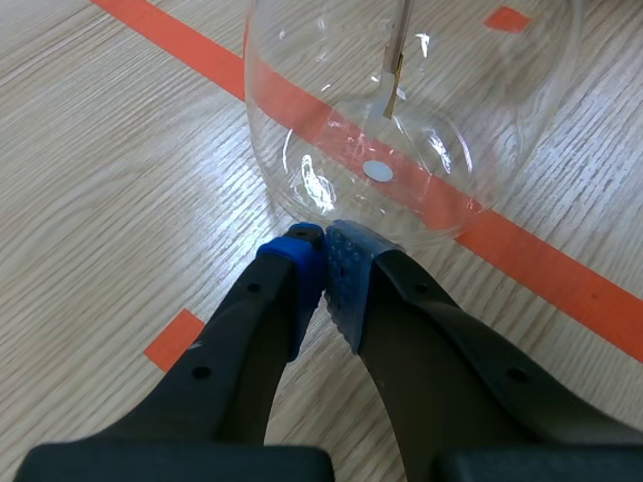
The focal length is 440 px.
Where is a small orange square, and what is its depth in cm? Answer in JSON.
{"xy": [505, 19], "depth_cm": 21.1}
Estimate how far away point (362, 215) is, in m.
0.162
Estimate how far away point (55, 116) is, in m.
0.199
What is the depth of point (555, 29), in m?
0.205
